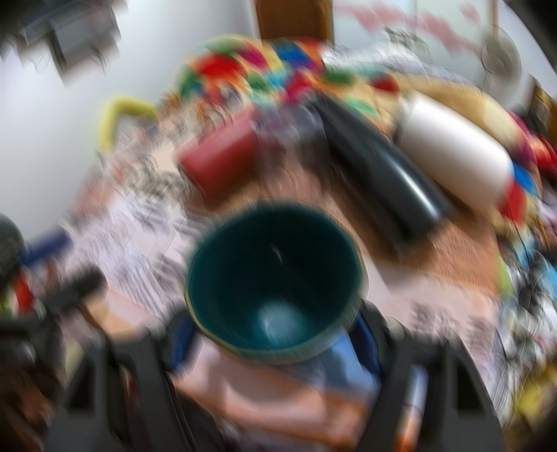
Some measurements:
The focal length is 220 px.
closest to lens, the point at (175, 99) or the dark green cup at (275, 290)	the dark green cup at (275, 290)
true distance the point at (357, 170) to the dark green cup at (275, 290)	11 cm
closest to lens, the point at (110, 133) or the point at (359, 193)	the point at (359, 193)
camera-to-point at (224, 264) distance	10 cm
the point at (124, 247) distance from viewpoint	21 cm
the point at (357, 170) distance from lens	17 cm
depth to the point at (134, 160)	45 cm
